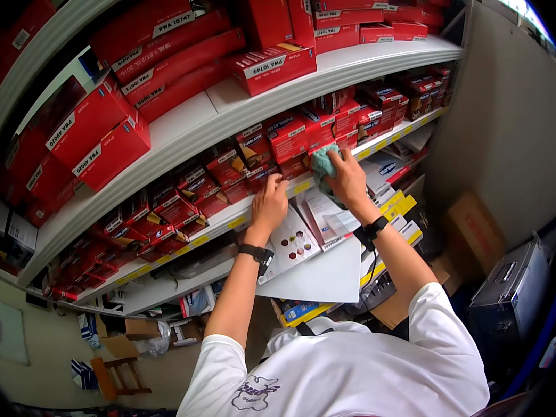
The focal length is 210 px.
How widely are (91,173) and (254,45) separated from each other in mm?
374

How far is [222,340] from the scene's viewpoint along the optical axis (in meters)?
0.32

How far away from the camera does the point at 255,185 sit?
544mm

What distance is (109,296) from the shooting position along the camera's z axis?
0.74 meters

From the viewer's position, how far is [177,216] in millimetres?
473

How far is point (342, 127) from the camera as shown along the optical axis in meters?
0.51

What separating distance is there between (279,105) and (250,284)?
36.4 cm

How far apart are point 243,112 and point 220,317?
0.37 meters

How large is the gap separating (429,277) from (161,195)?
0.59m

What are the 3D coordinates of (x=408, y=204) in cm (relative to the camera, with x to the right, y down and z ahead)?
(58.6, -1.4, 83.1)

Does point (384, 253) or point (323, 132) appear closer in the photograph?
point (384, 253)

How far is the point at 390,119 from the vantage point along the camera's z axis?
0.56m

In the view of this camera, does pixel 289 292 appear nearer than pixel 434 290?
No

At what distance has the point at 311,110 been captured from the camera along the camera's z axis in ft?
1.56

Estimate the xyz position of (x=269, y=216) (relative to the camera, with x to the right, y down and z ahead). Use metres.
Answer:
(-0.020, 0.020, 0.508)

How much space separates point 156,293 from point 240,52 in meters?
0.99

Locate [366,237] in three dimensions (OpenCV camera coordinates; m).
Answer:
(0.205, 0.069, 0.463)

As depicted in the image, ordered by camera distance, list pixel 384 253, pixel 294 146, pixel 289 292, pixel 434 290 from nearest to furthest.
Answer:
pixel 434 290 → pixel 384 253 → pixel 294 146 → pixel 289 292

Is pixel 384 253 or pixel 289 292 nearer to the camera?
pixel 384 253

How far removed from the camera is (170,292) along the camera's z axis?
0.82 m

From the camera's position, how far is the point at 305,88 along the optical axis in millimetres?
342

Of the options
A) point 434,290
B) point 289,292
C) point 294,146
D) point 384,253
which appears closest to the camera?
point 434,290

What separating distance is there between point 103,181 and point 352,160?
0.53 metres
